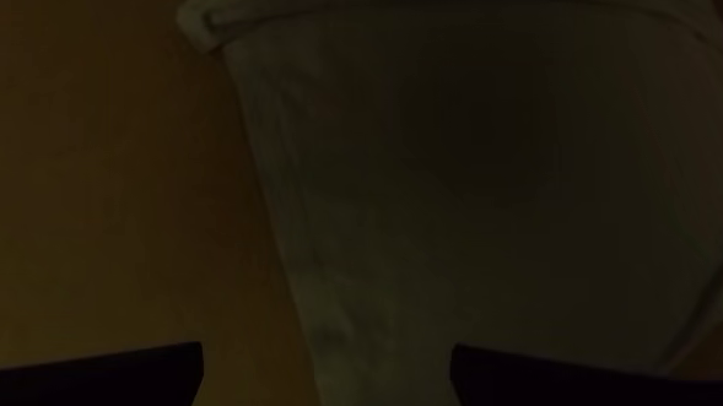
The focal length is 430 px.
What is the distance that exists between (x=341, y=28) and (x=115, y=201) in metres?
0.172

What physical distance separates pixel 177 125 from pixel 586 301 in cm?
26.9

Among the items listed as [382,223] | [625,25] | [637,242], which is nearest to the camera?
[382,223]

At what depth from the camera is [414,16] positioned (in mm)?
271

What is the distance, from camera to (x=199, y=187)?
214 millimetres

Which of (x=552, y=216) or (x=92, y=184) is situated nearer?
(x=92, y=184)

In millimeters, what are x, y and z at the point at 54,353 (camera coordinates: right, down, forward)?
(-163, 78, 172)

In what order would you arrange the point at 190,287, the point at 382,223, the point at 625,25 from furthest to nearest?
the point at 625,25
the point at 382,223
the point at 190,287

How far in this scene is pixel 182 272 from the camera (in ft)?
0.657

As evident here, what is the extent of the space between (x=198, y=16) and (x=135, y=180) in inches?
4.52

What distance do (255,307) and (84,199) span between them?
0.115m

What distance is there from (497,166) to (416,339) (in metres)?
0.115

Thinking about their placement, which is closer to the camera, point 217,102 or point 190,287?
point 190,287

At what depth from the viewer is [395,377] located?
0.205 m

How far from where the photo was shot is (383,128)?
0.793 ft

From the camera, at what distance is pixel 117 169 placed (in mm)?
208

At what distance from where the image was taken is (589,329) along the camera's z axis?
235mm

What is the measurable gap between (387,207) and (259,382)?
0.371 feet

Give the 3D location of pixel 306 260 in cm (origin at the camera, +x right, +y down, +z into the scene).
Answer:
(-2.8, 2.9, 21.4)

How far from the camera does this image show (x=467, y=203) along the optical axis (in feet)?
0.787

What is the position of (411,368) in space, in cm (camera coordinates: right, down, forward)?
(2.7, 8.5, 20.8)

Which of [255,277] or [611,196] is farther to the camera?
[611,196]

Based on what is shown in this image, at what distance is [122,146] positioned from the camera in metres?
0.212
